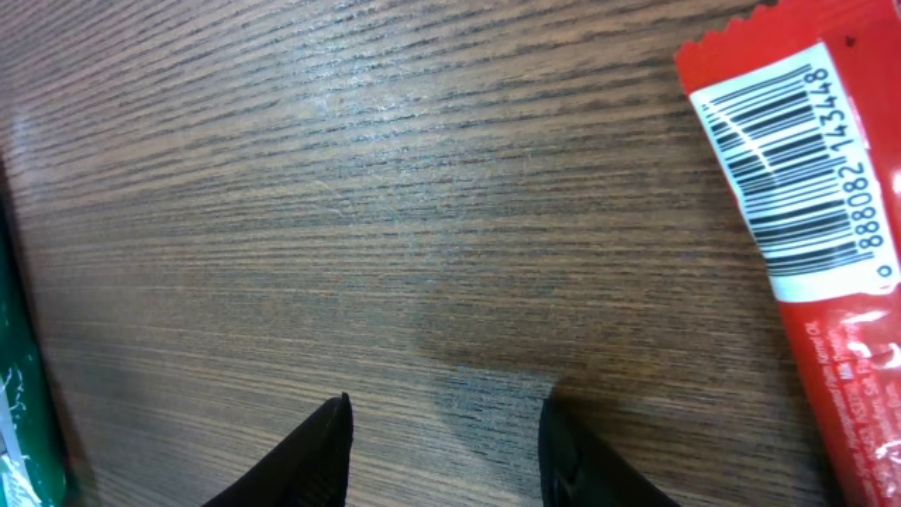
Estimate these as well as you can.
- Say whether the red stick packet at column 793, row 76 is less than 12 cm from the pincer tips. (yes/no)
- Yes.
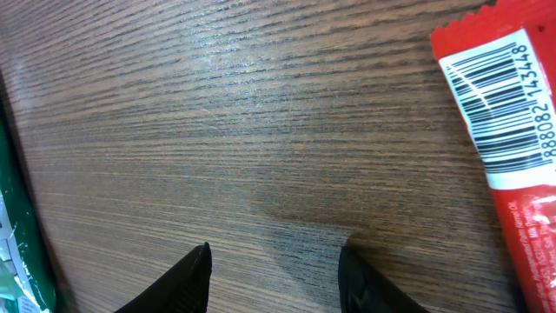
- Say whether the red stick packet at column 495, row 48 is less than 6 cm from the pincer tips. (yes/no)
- No.
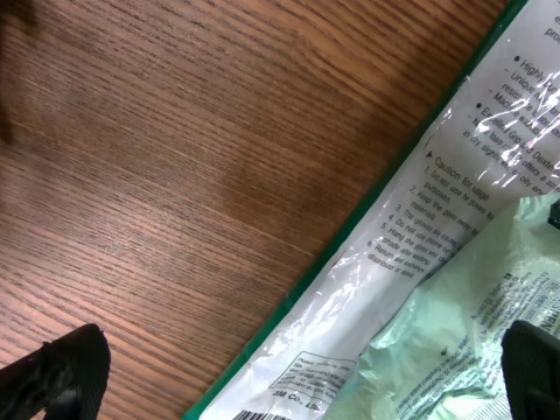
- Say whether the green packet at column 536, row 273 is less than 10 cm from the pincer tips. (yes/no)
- Yes.
